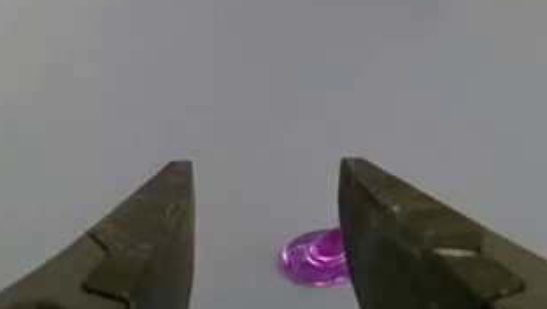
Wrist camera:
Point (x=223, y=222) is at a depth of 6 inches.
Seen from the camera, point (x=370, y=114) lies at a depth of 7 inches.
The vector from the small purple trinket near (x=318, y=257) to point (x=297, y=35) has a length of 3 inches.
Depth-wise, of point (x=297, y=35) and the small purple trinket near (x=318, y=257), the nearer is the small purple trinket near (x=318, y=257).
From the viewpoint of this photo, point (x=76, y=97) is 7 inches away.
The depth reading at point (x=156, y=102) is 7 inches.
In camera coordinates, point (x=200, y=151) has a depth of 7 inches.
